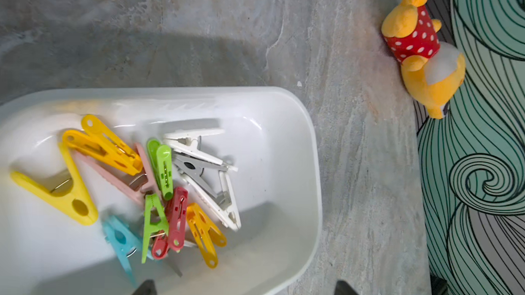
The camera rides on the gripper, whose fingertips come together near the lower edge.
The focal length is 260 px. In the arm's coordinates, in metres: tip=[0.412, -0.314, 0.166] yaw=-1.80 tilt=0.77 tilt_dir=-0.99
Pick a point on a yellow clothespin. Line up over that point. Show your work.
Yellow clothespin: pixel (69, 200)
Spot straight below the gripper: (154, 220)
Gap right in the image ≈ -0.057 m
Gap up in the image ≈ 0.019 m
Image right, in the arm's axes = (cos(yaw), sin(yaw)) = (cos(-1.80), sin(-1.80)) = (-0.227, -0.974)
Image up, in the arm's axes = (-sin(yaw), cos(yaw)) = (0.974, -0.227)
Move = gap right * image right + gap up * image up = -0.057 * (-0.227, -0.974) + 0.019 * (0.974, -0.227) = (0.031, 0.051) m
Goal = tip + move = (0.412, -0.314) + (0.031, 0.051) = (0.443, -0.263) m
Length of the move = sqrt(0.031^2 + 0.051^2) = 0.060 m
Already lined up (within 0.02 m)? 0.060 >= 0.02, so no
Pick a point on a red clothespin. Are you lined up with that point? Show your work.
Red clothespin: pixel (173, 241)
Spot straight below the gripper: (154, 220)
Gap right in the image ≈ 0.015 m
Gap up in the image ≈ -0.017 m
Image right, in the arm's axes = (cos(yaw), sin(yaw)) = (cos(-1.80), sin(-1.80)) = (-0.227, -0.974)
Image up, in the arm's axes = (-sin(yaw), cos(yaw)) = (0.974, -0.227)
Move = gap right * image right + gap up * image up = 0.015 * (-0.227, -0.974) + (-0.017) * (0.974, -0.227) = (-0.020, -0.011) m
Goal = tip + move = (0.412, -0.314) + (-0.020, -0.011) = (0.392, -0.325) m
Length of the move = sqrt((-0.020)^2 + (-0.011)^2) = 0.023 m
Lined up (within 0.02 m)? 0.023 >= 0.02, so no
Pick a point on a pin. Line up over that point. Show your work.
Pin: pixel (209, 236)
Spot straight below the gripper: (154, 220)
Gap right in the image ≈ 0.055 m
Gap up in the image ≈ -0.023 m
Image right, in the arm's axes = (cos(yaw), sin(yaw)) = (cos(-1.80), sin(-1.80)) = (-0.227, -0.974)
Image up, in the arm's axes = (-sin(yaw), cos(yaw)) = (0.974, -0.227)
Move = gap right * image right + gap up * image up = 0.055 * (-0.227, -0.974) + (-0.023) * (0.974, -0.227) = (-0.035, -0.048) m
Goal = tip + move = (0.412, -0.314) + (-0.035, -0.048) = (0.377, -0.362) m
Length of the move = sqrt((-0.035)^2 + (-0.048)^2) = 0.059 m
Already lined up (within 0.02 m)? 0.059 >= 0.02, so no
